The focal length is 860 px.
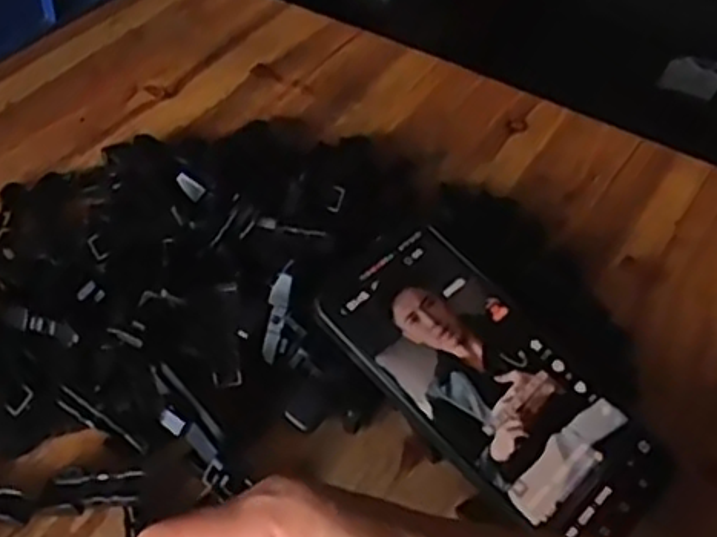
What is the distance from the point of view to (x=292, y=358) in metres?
0.407

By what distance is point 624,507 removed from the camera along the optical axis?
0.377 m

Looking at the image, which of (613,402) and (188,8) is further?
(188,8)

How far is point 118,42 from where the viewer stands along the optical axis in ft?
2.007

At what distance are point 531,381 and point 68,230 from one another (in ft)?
0.838

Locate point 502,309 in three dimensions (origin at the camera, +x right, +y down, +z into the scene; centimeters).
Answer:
(6.8, 1.9, 41.3)

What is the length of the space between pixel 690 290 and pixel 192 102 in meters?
0.324

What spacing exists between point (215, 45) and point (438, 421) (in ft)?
1.158

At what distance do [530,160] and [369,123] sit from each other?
4.18 inches

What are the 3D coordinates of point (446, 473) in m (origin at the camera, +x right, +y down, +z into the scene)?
(0.038, 0.091, 0.389)

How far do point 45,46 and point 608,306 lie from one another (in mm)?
421

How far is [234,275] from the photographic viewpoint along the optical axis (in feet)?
1.389

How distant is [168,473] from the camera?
373mm

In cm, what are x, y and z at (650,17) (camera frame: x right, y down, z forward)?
(40.5, -35.0, 121.3)

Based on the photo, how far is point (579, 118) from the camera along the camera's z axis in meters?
0.580

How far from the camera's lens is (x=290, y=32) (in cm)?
62.4

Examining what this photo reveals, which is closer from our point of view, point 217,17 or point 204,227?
point 204,227

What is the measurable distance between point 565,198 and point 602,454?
0.188 meters

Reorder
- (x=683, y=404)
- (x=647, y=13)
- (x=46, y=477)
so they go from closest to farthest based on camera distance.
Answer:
(x=46, y=477)
(x=683, y=404)
(x=647, y=13)

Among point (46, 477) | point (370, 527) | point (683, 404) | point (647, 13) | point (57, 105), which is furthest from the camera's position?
point (647, 13)

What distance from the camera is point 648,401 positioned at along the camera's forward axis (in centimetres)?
41.8

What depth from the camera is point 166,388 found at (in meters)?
0.389

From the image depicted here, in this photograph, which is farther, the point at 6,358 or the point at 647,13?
the point at 647,13
